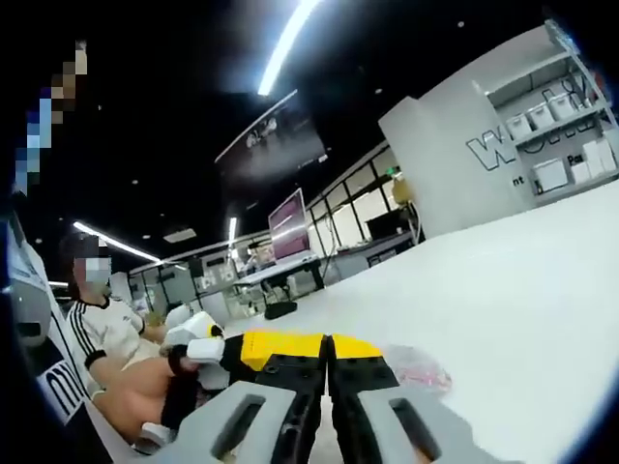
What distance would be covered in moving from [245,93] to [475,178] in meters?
3.183

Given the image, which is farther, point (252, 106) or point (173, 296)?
point (173, 296)

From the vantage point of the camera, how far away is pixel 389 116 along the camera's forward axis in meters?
2.899

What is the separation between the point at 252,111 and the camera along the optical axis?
7.152 feet

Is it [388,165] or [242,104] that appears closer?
[242,104]

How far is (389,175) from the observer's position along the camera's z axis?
12.995 ft

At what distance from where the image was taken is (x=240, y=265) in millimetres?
5363

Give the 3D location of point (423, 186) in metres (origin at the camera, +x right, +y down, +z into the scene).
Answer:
(1.590, -0.854, 2.834)

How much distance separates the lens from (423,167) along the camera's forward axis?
8.982ft

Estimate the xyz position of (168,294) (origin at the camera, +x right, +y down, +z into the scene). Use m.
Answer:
(-4.218, 1.487, 4.312)

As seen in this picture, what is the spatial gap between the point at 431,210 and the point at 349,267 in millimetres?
1591

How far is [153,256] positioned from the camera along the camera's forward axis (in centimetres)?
434.1

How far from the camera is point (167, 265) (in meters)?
4.473

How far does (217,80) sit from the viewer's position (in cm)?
148.0

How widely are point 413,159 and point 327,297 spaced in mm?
3030

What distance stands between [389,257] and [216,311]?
2.977 m

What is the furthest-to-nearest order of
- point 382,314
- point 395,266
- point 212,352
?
1. point 395,266
2. point 382,314
3. point 212,352

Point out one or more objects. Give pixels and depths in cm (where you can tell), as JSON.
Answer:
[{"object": "lettered wall", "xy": [464, 155], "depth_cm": 215.1}, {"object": "desk", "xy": [522, 300]}, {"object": "bag", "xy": [421, 367], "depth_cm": 15.2}]
